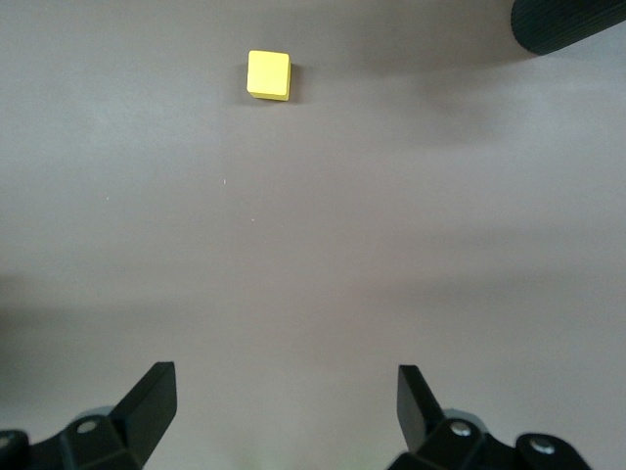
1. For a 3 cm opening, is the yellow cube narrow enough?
No.
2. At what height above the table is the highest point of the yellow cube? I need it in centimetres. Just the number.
4.8
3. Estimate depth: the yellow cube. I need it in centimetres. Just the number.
47.1
